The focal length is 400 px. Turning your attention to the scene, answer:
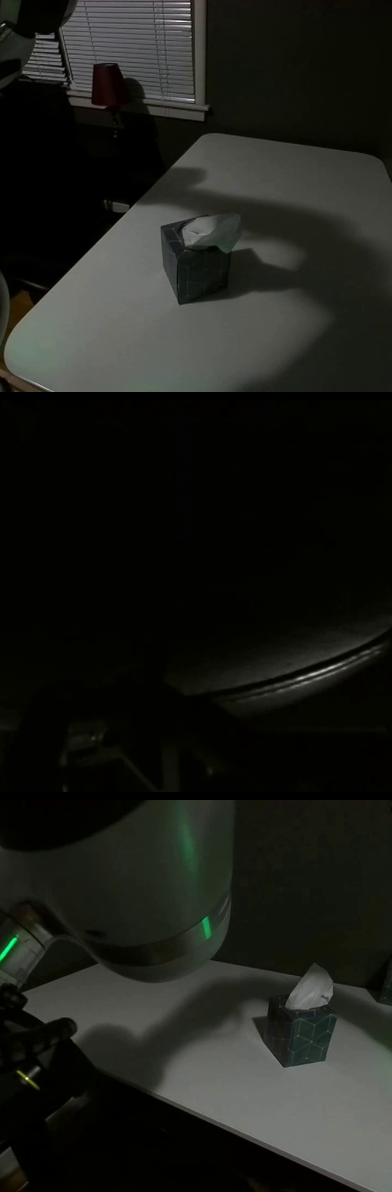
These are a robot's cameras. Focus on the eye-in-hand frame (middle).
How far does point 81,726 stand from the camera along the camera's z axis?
0.342ft

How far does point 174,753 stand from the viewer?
96 mm

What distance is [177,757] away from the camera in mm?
97

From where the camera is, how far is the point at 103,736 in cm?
11.4

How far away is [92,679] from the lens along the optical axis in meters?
0.170

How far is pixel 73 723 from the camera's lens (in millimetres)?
99

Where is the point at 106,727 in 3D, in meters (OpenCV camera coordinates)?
(-0.025, 0.037, 0.114)

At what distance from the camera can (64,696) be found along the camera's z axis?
0.105 metres

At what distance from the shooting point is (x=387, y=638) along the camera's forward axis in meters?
0.160

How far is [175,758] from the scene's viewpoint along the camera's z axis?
9.7 cm
